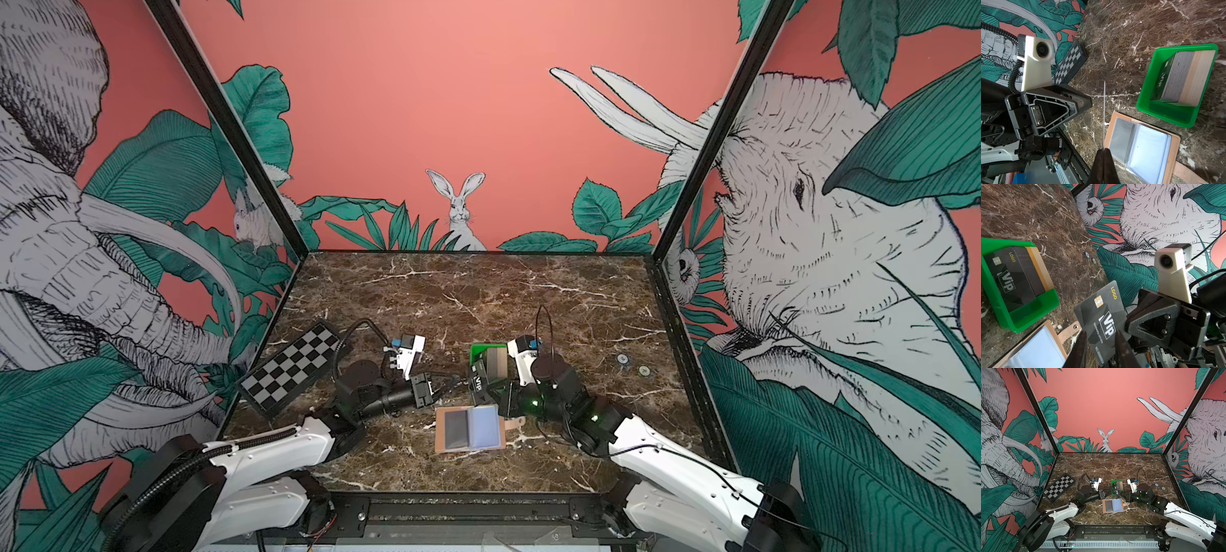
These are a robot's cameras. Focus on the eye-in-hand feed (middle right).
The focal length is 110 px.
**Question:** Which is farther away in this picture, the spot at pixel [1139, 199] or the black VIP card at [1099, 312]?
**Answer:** spot at pixel [1139, 199]

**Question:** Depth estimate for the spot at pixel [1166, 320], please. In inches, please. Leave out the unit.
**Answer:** 6.5

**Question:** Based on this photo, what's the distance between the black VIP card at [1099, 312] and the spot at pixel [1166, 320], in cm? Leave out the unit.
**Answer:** 10.6

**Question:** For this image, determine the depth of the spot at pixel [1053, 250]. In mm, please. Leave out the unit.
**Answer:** 329

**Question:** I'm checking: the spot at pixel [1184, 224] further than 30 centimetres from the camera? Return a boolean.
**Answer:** True

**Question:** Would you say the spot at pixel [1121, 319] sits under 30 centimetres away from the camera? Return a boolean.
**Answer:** True

